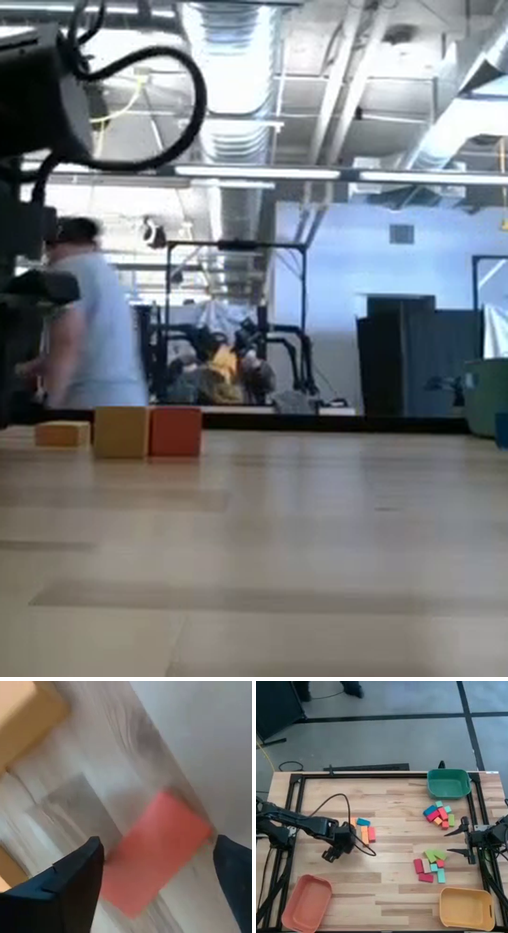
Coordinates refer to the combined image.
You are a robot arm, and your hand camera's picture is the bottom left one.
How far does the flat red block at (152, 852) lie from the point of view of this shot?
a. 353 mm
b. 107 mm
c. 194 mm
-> b
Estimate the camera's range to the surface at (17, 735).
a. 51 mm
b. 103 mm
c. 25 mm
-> b
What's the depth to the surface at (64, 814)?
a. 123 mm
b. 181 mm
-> a
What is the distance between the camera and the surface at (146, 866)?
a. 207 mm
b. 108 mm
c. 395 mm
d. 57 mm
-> b
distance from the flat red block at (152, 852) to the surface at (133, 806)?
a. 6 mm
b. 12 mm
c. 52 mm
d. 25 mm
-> d
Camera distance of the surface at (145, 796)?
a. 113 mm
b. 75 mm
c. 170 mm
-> a
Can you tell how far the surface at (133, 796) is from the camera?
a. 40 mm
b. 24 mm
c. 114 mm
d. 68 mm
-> c
